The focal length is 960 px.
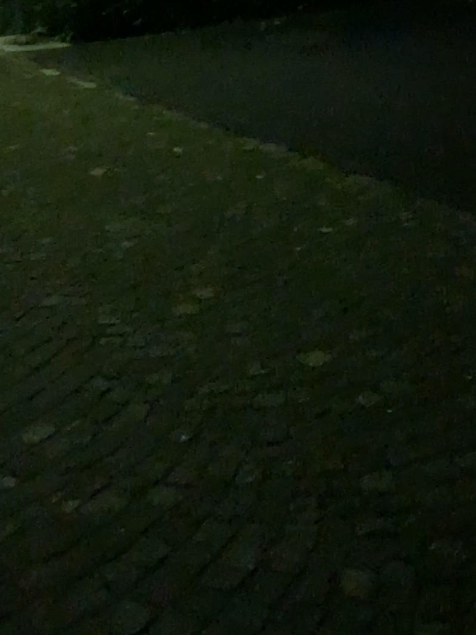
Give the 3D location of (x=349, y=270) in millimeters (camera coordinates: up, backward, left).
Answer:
(189, -3831, -448)

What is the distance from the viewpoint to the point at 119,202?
459cm

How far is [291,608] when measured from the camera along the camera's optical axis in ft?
7.02

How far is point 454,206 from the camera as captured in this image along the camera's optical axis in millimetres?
4477

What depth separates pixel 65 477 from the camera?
262 centimetres

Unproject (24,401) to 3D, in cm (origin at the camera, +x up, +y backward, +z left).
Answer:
(-25, -298, 65)

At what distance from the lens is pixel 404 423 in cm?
280

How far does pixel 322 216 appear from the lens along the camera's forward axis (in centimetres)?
438

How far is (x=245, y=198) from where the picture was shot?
4614 millimetres

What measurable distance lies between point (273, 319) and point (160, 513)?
3.72 ft

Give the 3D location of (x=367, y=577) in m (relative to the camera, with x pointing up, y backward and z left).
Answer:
(-0.60, -2.22, -0.30)

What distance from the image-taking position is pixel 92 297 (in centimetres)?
365

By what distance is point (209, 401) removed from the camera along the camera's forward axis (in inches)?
116
